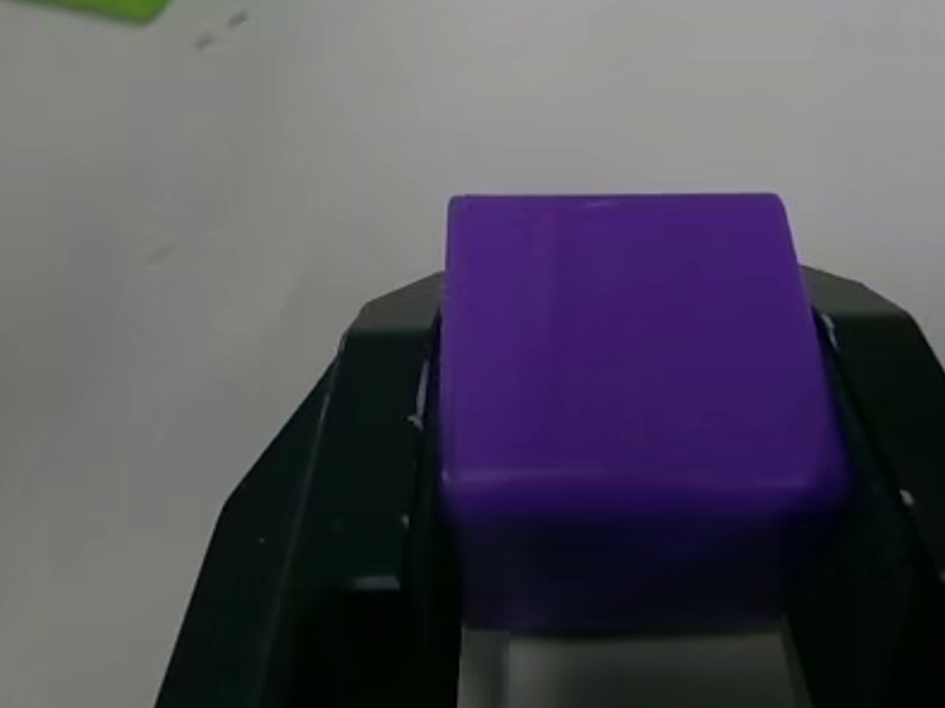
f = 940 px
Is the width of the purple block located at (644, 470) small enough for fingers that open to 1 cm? Nope.
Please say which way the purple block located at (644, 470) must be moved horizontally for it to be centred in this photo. Left.
